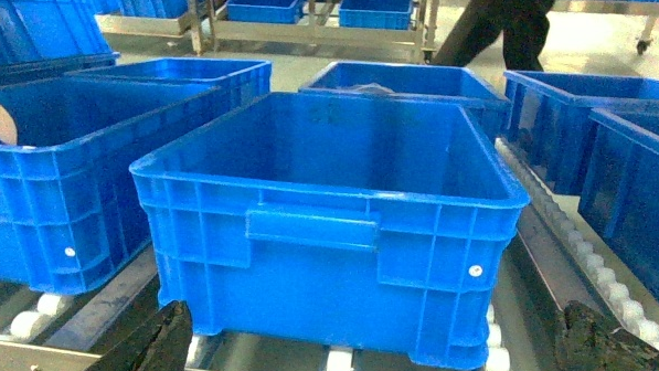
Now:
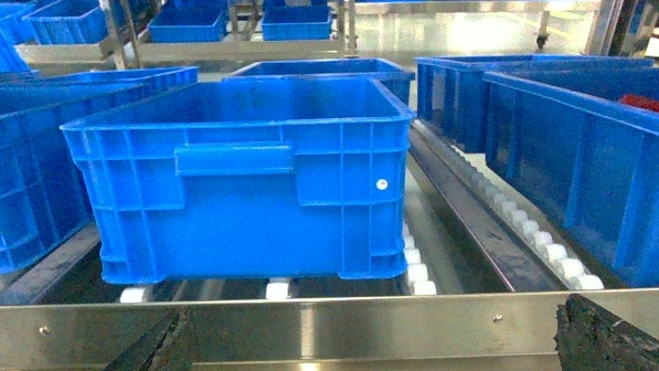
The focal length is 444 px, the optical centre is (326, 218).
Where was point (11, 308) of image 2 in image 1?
[66, 353]
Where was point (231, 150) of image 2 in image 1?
[309, 220]
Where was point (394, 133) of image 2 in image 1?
[500, 220]
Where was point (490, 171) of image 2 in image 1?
[582, 220]
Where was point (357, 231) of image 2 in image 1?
[437, 315]
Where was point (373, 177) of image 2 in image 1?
[467, 262]
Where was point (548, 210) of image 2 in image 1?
[653, 287]
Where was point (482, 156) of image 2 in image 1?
[576, 200]
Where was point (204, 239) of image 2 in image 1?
[267, 298]
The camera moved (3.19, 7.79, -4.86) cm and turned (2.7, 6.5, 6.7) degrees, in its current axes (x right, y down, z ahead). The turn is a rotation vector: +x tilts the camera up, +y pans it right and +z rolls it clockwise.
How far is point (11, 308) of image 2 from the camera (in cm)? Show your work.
Match in image 1: (66, 353)
Lens distortion: small
Corrected for the turn = (66, 353) rotated by (-2.7, -6.5, -6.7) degrees = (9, 423)
Shift in y = 423 - 308 = 115 px
Pixels from centre = 423 - 218 = 205 px
Depth = (focal length × move down - pixels from centre × move ahead) / shift = (444 × 7.79 - 205 × (-4.86)) / 115 = (3458.76 - (-996.3)) / 115 = 4455.06 / 115 = 38.7 cm
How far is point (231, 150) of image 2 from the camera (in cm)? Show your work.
Match in image 1: (309, 220)
Lens distortion: small
Corrected for the turn = (309, 220) rotated by (-2.7, -6.5, -6.7) degrees = (260, 246)
Shift in y = 246 - 150 = 96 px
Pixels from centre = 246 - 218 = 28 px
Depth = (focal length × move down - pixels from centre × move ahead) / shift = (444 × 7.79 - 28 × (-4.86)) / 96 = (3458.76 - (-136.08)) / 96 = 3594.84 / 96 = 37.4 cm
